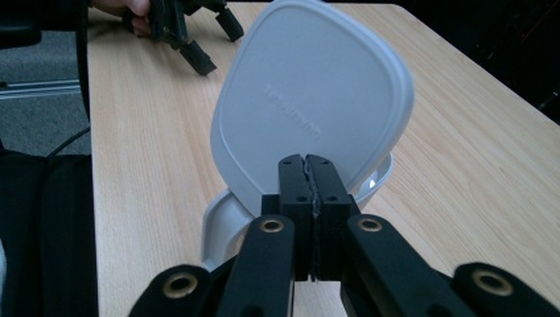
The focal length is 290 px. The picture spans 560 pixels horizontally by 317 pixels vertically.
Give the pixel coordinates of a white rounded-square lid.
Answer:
(311, 99)

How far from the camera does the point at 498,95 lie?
465mm

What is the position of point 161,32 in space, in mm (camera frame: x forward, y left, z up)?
(292, 120, 129)

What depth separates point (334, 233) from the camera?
77 millimetres

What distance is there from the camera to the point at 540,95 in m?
1.545

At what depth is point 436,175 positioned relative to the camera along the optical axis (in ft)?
1.048

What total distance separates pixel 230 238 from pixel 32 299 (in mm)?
203

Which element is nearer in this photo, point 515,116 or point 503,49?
point 515,116

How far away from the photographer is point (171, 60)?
35.9 cm

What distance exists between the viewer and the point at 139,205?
231mm

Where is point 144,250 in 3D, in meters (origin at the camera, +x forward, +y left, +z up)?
(0.210, 0.099, -0.068)

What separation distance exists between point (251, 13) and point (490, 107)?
408 millimetres

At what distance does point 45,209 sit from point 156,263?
0.149 metres

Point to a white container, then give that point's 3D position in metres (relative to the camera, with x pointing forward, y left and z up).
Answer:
[222,229], at (0.146, 0.029, -0.036)

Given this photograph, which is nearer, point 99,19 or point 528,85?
point 99,19

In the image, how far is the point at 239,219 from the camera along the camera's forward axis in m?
0.134

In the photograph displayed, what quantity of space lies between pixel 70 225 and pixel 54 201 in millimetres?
33

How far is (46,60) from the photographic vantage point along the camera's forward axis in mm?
1249

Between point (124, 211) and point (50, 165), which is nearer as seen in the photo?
point (124, 211)
